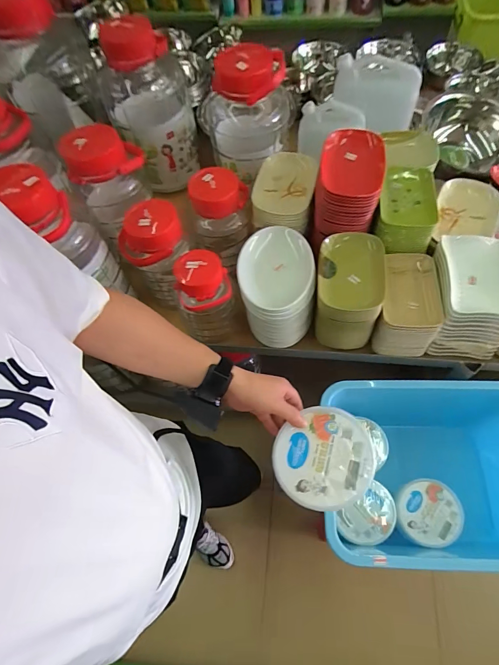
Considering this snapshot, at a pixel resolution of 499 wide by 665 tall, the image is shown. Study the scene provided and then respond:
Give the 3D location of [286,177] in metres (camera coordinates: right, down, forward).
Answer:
(0.093, -0.358, 0.859)

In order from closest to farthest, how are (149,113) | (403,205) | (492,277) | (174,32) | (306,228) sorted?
(492,277) → (403,205) → (306,228) → (149,113) → (174,32)

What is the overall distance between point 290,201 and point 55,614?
80.0 cm

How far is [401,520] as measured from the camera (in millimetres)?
724

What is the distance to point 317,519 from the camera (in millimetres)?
1178

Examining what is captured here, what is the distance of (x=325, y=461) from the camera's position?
0.479m

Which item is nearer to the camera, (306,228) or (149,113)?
(306,228)

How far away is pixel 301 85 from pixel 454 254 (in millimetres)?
842

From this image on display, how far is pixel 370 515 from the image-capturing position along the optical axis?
72.6cm

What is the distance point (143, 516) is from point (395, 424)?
32.17 inches

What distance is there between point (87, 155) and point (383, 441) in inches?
36.59

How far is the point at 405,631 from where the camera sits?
114.5 centimetres

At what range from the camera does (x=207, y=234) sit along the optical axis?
842mm

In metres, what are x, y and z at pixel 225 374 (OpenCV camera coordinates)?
(-0.031, 0.061, 0.469)

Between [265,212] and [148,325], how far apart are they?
452mm

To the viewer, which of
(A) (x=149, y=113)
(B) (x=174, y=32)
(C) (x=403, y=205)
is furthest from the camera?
(B) (x=174, y=32)

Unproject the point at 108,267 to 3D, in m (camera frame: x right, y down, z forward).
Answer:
(-0.296, -0.131, 0.772)

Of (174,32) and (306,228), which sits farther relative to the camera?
(174,32)

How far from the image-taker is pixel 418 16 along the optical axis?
1.948 m

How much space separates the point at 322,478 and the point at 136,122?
0.978 metres

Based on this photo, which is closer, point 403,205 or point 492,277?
point 492,277

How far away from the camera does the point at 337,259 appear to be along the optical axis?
2.474 feet

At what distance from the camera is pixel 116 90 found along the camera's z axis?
100.4cm
